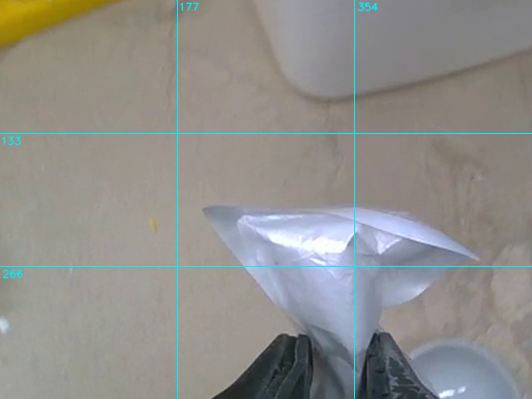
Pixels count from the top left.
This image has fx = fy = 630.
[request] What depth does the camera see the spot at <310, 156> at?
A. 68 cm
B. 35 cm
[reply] B. 35 cm
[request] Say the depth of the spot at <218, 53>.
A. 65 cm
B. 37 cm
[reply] B. 37 cm
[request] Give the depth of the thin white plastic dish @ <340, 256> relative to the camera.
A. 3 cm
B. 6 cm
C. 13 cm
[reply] C. 13 cm
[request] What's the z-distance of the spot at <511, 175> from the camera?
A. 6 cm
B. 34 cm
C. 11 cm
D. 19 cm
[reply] B. 34 cm
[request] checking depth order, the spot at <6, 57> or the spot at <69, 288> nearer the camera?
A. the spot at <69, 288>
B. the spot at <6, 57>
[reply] A. the spot at <69, 288>
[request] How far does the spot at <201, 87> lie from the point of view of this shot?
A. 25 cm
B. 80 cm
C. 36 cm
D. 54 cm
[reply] C. 36 cm
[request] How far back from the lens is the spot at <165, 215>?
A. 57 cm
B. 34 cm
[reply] B. 34 cm
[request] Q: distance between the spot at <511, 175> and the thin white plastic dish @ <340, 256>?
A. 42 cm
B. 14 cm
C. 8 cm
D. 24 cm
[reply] D. 24 cm
